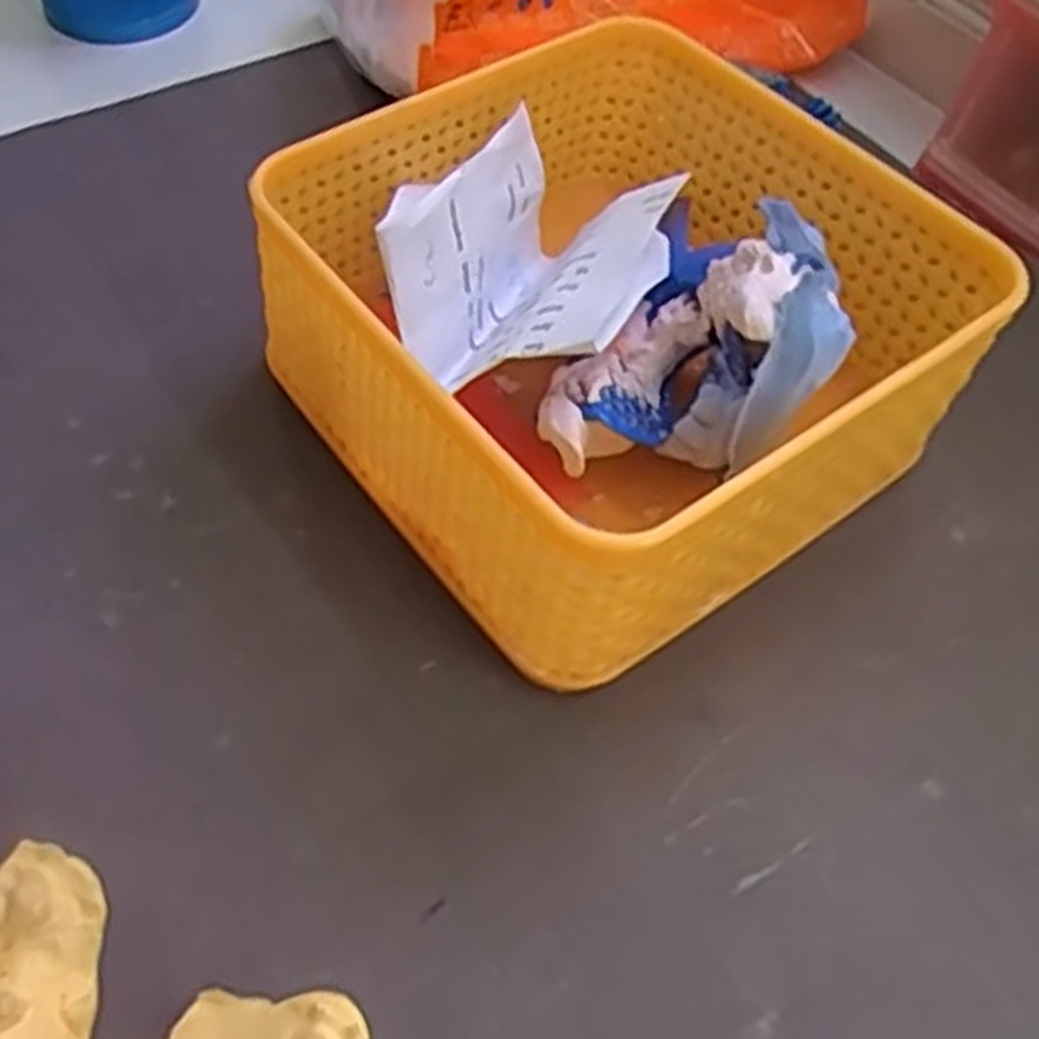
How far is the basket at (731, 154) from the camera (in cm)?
26.6
